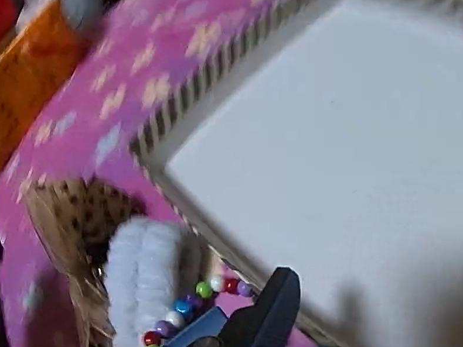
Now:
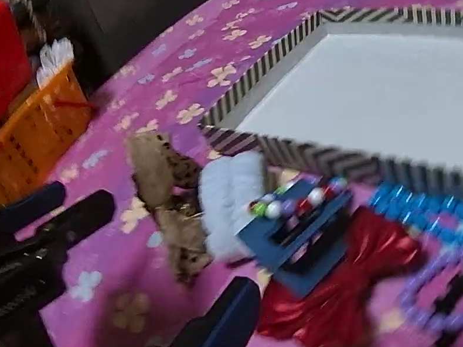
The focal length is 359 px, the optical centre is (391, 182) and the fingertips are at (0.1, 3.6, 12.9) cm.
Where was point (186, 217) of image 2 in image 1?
[98, 292]
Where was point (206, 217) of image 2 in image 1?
[110, 312]
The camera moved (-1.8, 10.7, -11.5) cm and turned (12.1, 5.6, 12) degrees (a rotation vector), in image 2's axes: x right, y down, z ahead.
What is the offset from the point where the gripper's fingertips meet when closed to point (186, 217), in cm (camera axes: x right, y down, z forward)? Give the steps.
Same point in image 1: (98, 292)
Lens distortion: too large to triangulate
Estimated depth ~ 23.3 cm
Right of the camera ~ -15.2 cm
Down from the camera ~ 2.6 cm
From the fingertips = (right, down, depth) - fingertips = (-15.2, 2.6, 23.3) - (0.1, 3.6, 12.9) = (-15.3, -1.0, 10.4) cm
Between the fingers? no
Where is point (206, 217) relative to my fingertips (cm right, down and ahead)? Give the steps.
Same point in image 1: (110, 312)
Lens distortion: too large to triangulate
Estimated depth ~ 22.4 cm
Right of the camera ~ -12.9 cm
Down from the camera ~ 2.4 cm
From the fingertips = (right, down, depth) - fingertips = (-12.9, 2.4, 22.4) - (0.1, 3.6, 12.9) = (-13.0, -1.2, 9.5) cm
Between the fingers? no
